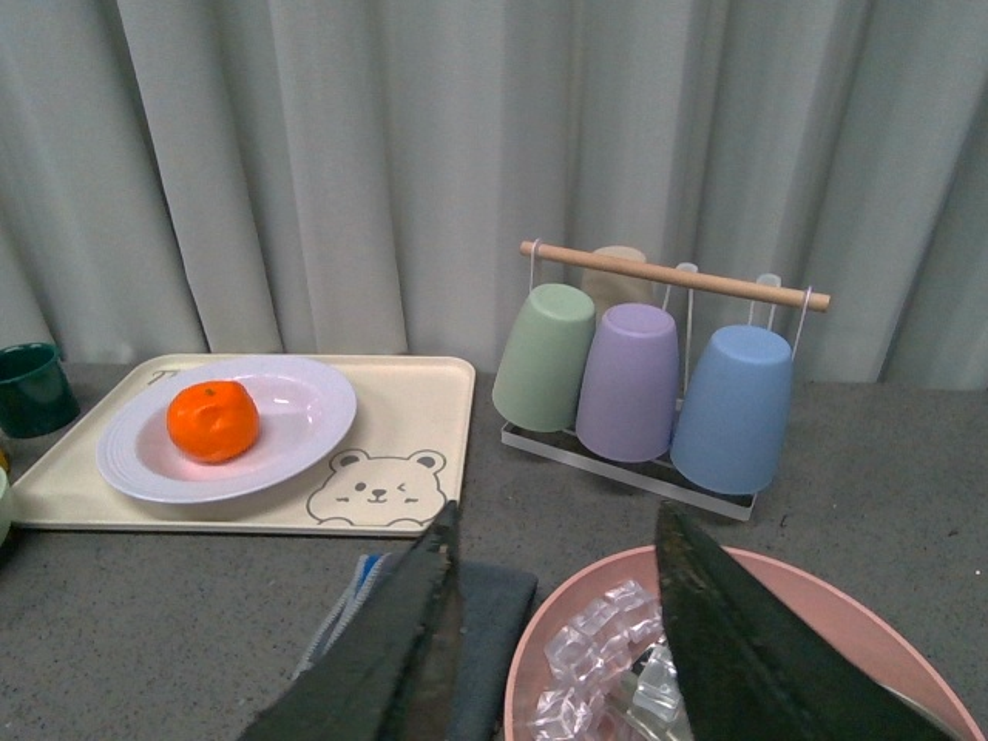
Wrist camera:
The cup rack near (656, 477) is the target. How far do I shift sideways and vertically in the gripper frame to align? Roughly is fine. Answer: Move the gripper 129 millimeters to the right and 265 millimeters down.
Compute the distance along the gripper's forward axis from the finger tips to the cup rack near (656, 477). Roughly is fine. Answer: 334 millimeters in the pointing direction.
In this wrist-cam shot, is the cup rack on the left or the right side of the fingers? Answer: Pretty sure it's right.
